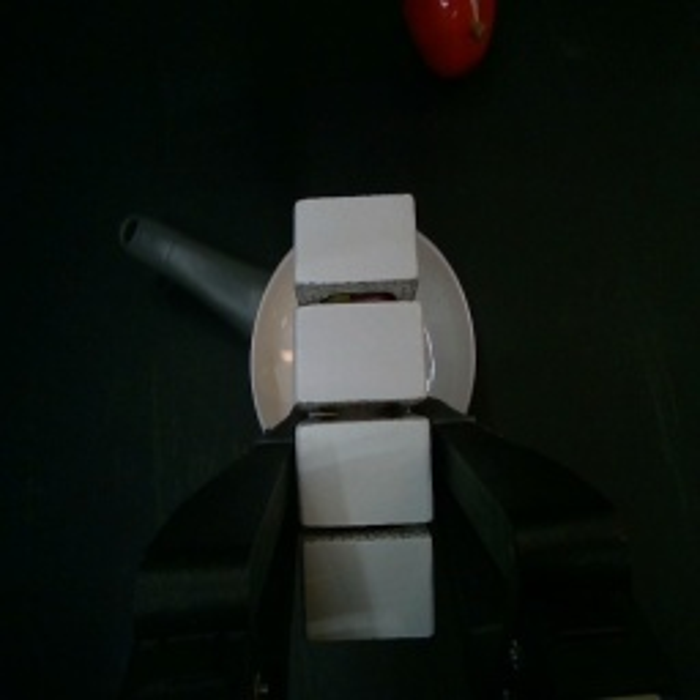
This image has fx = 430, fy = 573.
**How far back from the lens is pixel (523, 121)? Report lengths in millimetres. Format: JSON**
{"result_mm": 324}

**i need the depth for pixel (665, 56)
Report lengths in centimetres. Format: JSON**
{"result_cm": 32.9}

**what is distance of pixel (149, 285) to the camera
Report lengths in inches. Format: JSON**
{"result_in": 12.3}

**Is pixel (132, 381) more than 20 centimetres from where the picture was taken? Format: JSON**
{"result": true}

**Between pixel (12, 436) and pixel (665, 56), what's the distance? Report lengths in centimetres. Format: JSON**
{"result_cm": 52.7}

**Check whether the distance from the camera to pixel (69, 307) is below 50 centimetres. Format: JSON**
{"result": true}

